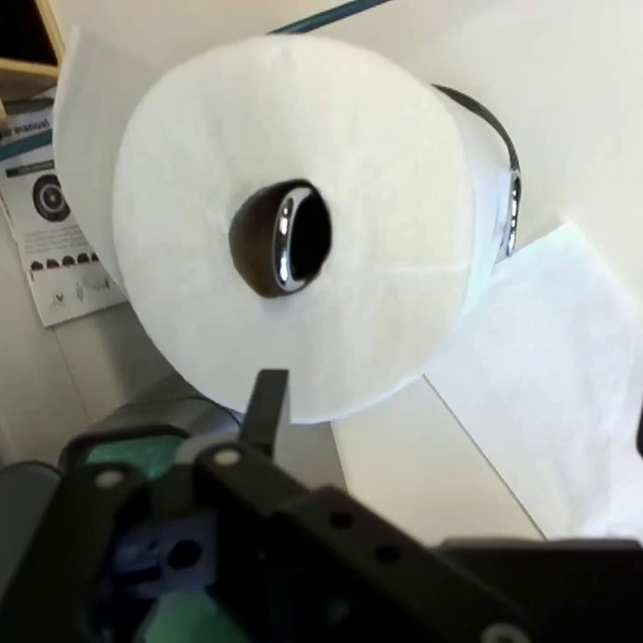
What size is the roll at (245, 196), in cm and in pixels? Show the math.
Real size: about 14.5 cm
Edge pixels: (126, 126), (457, 323)
Size in pixels = sqrt((457 - 126)^2 + (323 - 126)^2) = 385 px
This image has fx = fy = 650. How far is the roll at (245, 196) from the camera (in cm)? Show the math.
Depth = focal length * real size / size in pixels = 650 * 14.5 / 385 = 24.5 cm
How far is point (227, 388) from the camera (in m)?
0.265
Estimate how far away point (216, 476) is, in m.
0.109
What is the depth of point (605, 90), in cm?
49.5
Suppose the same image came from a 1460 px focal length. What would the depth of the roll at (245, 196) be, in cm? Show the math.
Depth = focal length * real size / size in pixels = 1460 * 14.5 / 385 = 55.0 cm
